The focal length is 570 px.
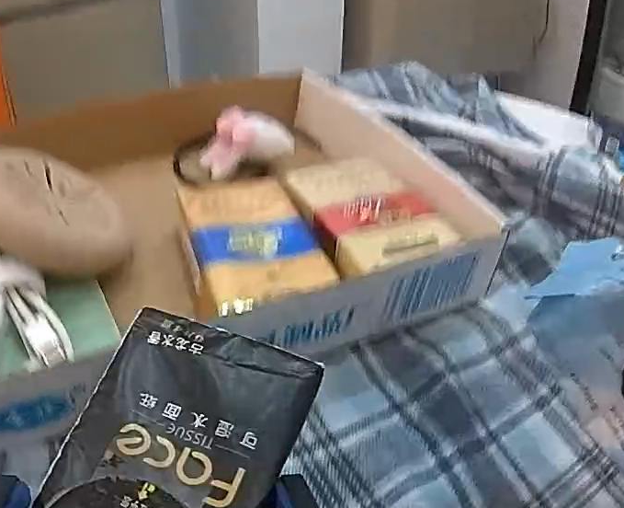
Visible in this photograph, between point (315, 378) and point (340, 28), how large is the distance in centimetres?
132.5

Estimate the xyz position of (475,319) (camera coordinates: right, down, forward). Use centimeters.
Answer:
(7.5, 2.7, 24.8)

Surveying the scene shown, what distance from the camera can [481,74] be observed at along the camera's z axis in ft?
5.537

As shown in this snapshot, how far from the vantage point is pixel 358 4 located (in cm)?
138.1

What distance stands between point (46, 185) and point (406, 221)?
6.41 inches

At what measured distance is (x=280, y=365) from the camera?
13.3 cm

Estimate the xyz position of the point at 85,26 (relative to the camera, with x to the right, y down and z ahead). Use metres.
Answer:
(-0.377, -0.424, 0.904)

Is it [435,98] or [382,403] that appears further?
[435,98]

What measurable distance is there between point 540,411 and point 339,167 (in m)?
0.153

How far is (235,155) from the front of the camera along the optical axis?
1.014 ft

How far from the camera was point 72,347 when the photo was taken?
0.185m

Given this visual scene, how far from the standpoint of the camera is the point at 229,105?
339mm

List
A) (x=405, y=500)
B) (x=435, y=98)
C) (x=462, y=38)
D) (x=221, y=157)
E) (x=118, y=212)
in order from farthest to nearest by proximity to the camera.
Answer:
(x=462, y=38) → (x=435, y=98) → (x=221, y=157) → (x=118, y=212) → (x=405, y=500)

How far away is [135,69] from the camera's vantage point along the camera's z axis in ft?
3.312

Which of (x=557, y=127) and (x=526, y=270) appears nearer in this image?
(x=526, y=270)

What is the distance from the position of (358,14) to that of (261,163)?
1.232 m

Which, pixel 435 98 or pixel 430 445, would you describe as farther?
pixel 435 98

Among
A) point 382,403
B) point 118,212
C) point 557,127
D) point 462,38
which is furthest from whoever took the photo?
point 462,38

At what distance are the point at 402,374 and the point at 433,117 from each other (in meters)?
0.212

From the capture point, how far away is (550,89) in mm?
1884

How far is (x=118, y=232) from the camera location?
0.237 metres

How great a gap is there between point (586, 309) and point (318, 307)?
9.2 centimetres

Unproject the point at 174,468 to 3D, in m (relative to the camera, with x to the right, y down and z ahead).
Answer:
(-0.028, 0.045, 0.111)
